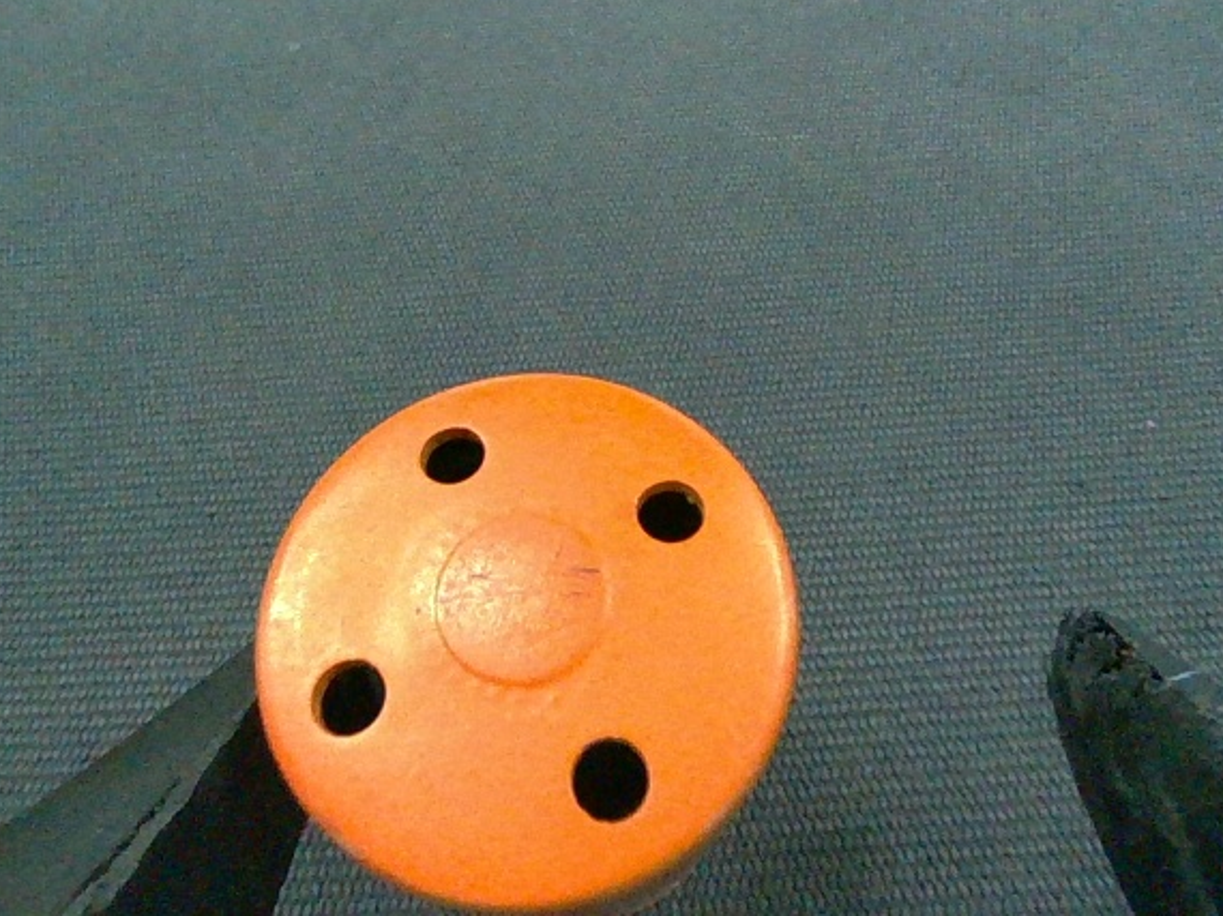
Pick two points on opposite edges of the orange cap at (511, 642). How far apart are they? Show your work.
Real size ≈ 4.5 cm
Edge pixels: (258, 642), (797, 642)
Size in the image = 797 − 258 = 539 px
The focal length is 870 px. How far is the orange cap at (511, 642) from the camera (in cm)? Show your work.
Depth = focal length × real size / size in the image = 870 × 4.5 / 539 = 7.3 cm
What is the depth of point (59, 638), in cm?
15.2
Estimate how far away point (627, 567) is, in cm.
7.2
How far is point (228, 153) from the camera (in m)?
0.227
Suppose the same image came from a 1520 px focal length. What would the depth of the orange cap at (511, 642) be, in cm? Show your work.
Depth = focal length × real size / size in the image = 1520 × 4.5 / 539 = 12.7 cm
